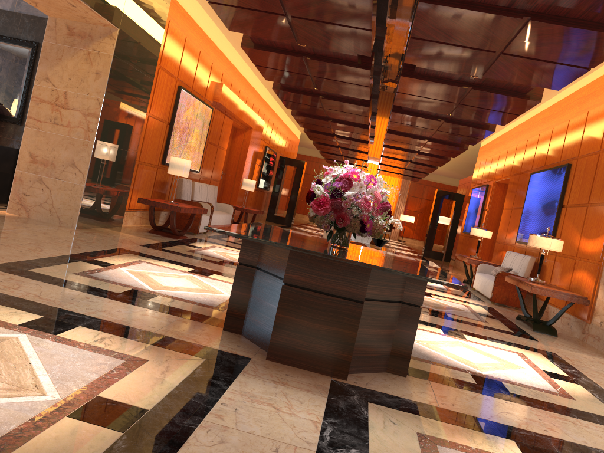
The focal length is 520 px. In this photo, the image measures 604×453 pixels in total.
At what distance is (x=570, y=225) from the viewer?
815 cm

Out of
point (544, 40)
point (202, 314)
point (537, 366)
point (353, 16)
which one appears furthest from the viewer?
point (353, 16)

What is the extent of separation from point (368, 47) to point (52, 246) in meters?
4.71

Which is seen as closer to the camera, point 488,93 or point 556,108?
point 488,93

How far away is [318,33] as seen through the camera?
7053 mm

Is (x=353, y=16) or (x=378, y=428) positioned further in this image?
(x=353, y=16)

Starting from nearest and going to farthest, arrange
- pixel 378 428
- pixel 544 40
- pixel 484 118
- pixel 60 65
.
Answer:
pixel 378 428 → pixel 544 40 → pixel 60 65 → pixel 484 118

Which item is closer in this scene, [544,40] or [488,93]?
[544,40]

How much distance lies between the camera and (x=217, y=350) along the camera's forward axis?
3246 millimetres

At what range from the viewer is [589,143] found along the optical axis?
8.12m

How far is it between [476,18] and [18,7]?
7.07 meters

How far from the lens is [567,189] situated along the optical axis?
8.63m

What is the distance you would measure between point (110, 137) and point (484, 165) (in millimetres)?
11675

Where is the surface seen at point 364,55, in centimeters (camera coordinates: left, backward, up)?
(-91, -757, 218)

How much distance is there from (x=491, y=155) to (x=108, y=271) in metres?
12.9

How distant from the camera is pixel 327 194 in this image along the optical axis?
3.72m

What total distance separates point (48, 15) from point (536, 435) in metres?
7.35

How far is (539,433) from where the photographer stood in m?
3.04

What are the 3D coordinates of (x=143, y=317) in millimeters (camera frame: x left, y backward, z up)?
(1096, -3605, -773)

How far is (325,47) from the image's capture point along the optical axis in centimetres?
761

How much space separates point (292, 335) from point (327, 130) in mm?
12940

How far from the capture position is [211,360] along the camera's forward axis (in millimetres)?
3042

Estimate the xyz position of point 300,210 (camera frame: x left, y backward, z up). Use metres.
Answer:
(0.09, -31.14, -0.31)
